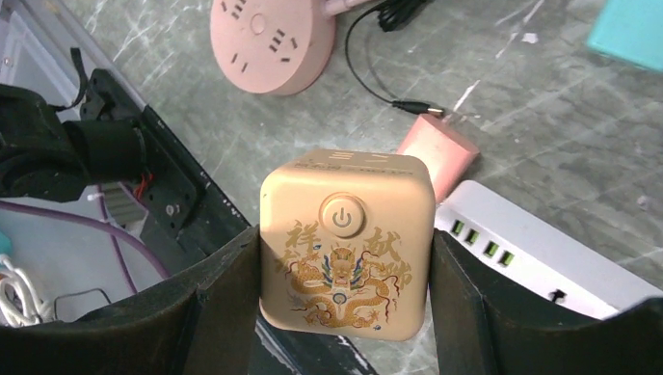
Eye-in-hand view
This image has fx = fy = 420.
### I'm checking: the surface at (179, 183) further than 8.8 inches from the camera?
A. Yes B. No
A

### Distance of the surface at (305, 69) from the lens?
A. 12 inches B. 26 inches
A

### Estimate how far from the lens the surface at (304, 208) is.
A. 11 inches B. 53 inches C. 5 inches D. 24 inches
C

